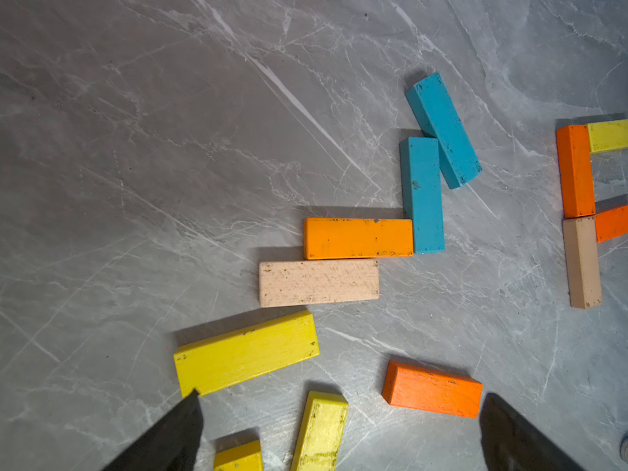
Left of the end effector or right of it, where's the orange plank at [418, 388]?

The answer is right.

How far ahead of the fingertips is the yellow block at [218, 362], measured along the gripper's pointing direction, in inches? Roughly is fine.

Still 3 inches.

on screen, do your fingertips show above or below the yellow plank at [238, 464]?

In the image, the fingertips are above the yellow plank at [238, 464].

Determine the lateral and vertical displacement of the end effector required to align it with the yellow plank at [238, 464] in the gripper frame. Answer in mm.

Shift 68 millimeters left and 110 millimeters down.

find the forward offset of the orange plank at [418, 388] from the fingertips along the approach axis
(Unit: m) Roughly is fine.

0.09 meters more.

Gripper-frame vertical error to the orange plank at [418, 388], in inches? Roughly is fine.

You'd move 4 inches down.

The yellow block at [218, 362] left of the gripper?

Yep

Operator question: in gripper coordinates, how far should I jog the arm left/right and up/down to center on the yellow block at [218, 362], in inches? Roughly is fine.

Go 3 inches left and 2 inches down.

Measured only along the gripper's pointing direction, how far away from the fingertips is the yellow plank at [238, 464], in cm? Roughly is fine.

4 centimeters ahead.

